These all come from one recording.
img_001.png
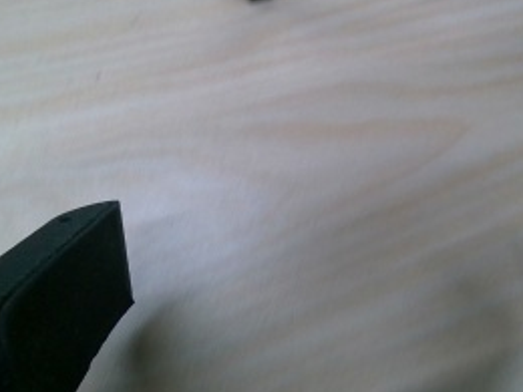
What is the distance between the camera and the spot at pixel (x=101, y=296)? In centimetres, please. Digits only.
8.0
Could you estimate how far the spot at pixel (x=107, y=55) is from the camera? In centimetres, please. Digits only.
15.1
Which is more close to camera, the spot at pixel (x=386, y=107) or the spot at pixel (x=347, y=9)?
spot at pixel (x=386, y=107)
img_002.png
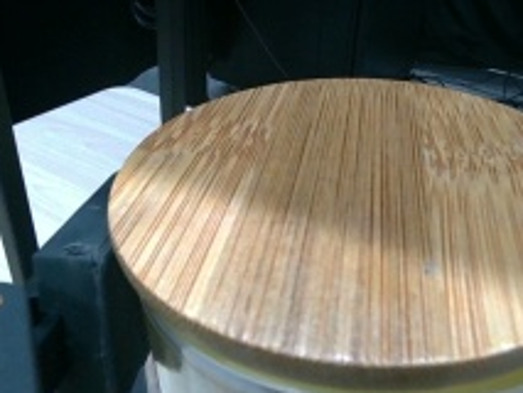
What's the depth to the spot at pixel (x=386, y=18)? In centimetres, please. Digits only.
167.3
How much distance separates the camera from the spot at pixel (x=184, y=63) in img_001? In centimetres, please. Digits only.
14.7
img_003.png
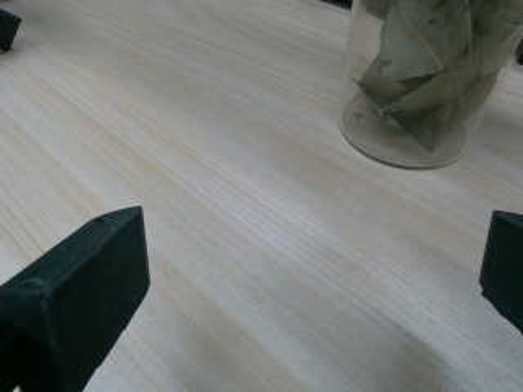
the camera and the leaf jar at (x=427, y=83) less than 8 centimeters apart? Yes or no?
No.
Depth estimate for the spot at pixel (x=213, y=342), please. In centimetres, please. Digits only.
11.3
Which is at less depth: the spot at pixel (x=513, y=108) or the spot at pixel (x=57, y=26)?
spot at pixel (x=513, y=108)
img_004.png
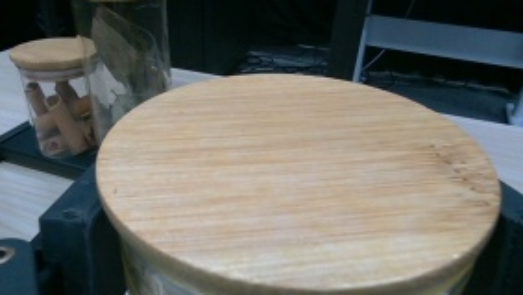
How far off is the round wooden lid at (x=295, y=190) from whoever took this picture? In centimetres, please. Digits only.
6.4
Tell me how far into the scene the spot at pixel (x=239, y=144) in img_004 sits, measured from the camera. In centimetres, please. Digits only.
7.4
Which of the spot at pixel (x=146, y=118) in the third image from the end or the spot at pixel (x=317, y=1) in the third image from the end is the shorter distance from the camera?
spot at pixel (x=146, y=118) in the third image from the end
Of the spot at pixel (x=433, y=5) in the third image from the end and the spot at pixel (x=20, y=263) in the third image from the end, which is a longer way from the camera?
spot at pixel (x=433, y=5) in the third image from the end
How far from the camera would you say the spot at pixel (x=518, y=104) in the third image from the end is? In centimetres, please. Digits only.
199.7
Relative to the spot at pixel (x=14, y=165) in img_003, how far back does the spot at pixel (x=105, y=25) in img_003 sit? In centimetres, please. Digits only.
8.8
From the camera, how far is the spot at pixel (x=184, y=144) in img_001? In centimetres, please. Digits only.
13.1
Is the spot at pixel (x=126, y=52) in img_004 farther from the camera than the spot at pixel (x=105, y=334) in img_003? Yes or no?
Yes.
